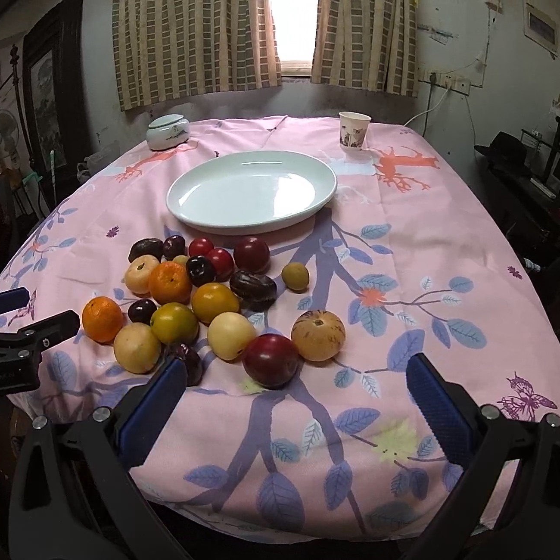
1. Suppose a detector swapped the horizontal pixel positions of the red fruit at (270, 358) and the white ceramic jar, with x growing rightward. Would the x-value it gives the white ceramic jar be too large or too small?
Too large.
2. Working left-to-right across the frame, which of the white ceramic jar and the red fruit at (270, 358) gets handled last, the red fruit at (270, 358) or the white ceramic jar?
The red fruit.
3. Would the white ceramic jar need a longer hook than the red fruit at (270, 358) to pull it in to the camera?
Yes.
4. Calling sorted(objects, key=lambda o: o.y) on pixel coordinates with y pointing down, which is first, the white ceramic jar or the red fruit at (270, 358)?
The white ceramic jar.
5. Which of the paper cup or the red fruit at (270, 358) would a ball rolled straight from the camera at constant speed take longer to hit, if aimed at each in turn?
The paper cup.
